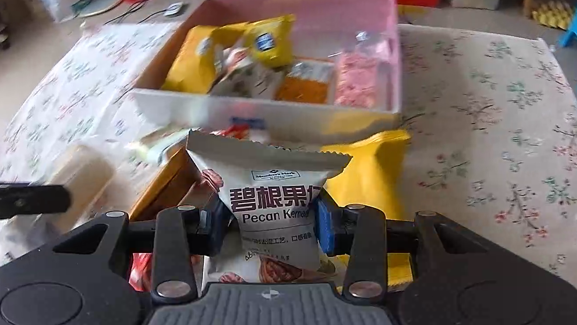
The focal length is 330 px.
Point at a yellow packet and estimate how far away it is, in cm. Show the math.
Location: (266, 38)
Endpoints: (243, 39), (290, 41)
Size in the image = sqrt((290 - 243)^2 + (41 - 39)^2) = 47 px
Physical size ≈ 5.4 cm
Distance = focal length * physical size / size in the image = 330 * 5.4 / 47 = 37.9 cm
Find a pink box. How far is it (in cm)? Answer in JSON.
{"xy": [327, 20], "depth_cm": 39.9}
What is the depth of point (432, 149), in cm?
26.1
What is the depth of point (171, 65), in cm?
35.9
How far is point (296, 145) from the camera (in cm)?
28.4
